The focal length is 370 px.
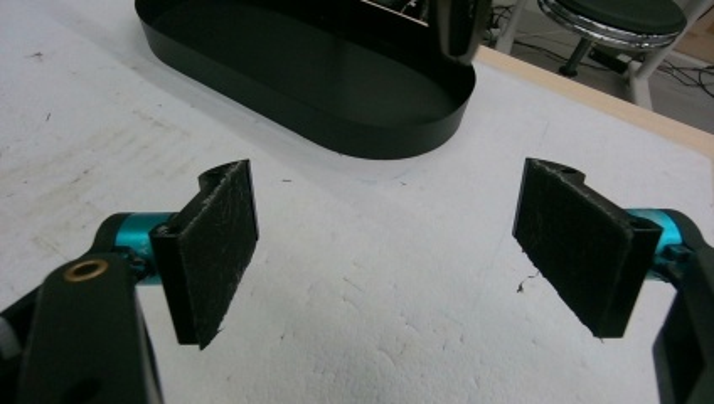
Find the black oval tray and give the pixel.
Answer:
(255, 76)

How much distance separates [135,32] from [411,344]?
34.1 cm

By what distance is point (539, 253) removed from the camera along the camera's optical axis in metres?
0.102

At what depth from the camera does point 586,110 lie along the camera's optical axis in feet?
1.044

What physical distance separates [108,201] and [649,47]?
1023 millimetres

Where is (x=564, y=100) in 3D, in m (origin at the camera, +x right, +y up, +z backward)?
(0.186, 0.091, -0.325)

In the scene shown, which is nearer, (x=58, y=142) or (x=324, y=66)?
(x=58, y=142)

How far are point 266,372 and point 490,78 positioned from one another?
304mm

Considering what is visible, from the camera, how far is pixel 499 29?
1.755 metres

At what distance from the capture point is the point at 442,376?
16.7cm

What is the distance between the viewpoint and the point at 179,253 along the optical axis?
0.231 ft

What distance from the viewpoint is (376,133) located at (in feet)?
0.766

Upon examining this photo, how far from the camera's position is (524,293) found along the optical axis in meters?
0.198

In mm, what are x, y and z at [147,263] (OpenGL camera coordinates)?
(-45, -13, -79)

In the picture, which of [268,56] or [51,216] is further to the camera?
[268,56]

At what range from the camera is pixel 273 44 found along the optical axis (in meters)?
0.329

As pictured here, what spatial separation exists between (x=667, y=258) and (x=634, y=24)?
0.945 m

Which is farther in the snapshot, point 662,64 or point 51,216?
point 662,64
